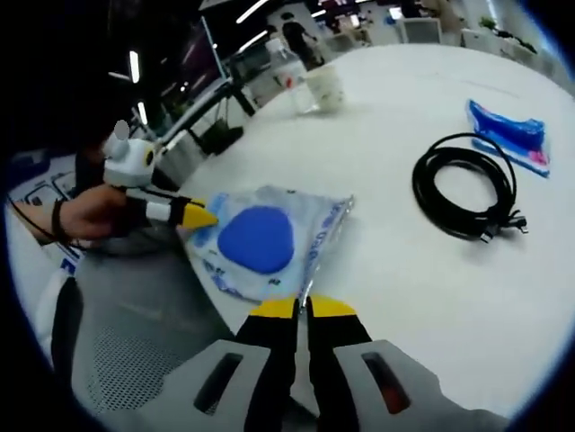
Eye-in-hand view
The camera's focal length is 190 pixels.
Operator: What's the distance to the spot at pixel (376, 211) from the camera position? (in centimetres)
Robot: 16 centimetres, roughly.
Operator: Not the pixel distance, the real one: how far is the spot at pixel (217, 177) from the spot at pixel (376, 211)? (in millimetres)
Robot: About 315 millimetres apart.
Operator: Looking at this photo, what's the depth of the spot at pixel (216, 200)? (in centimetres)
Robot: About 26 centimetres from the camera.
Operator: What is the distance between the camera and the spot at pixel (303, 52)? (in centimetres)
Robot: The camera is 249 centimetres from the spot at pixel (303, 52).
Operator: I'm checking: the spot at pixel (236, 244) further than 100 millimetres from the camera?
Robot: yes
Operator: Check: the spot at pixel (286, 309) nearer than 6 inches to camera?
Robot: yes
